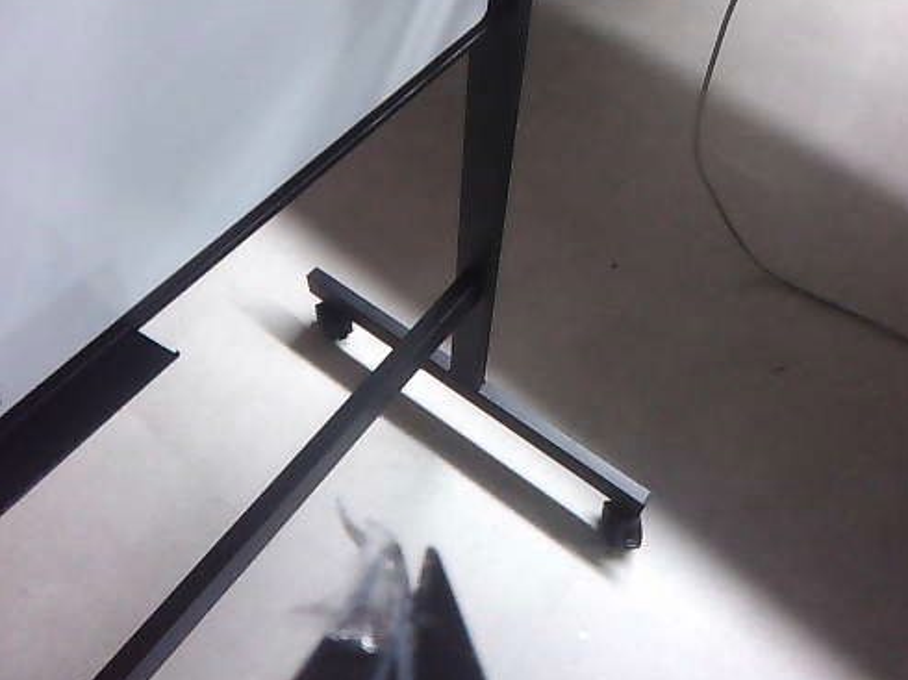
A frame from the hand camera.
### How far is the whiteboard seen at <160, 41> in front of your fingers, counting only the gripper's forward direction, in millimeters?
That'd be 279 millimeters.

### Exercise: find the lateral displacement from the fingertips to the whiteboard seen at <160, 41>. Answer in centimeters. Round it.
13 centimeters to the left.

